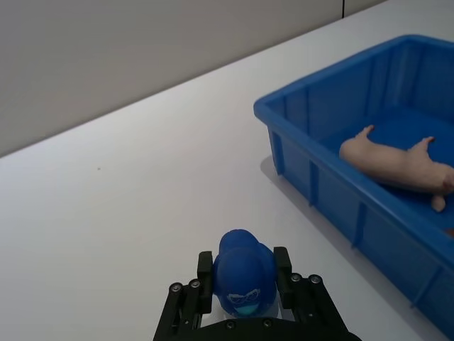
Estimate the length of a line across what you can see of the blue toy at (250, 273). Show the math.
Real span ≈ 3.5 cm
Edges: (213, 273), (277, 273)
Span in pixels = 277 − 213 = 64 px
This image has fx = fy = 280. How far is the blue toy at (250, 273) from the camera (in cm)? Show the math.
Distance = focal length × real span ÷ span in pixels = 280 × 3.5 ÷ 64 = 15.3 cm
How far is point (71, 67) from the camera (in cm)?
38.3
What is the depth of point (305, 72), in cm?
39.8
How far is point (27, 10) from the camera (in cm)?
33.3
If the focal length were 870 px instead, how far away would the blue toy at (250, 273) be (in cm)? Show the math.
Distance = focal length × real span ÷ span in pixels = 870 × 3.5 ÷ 64 = 47.6 cm
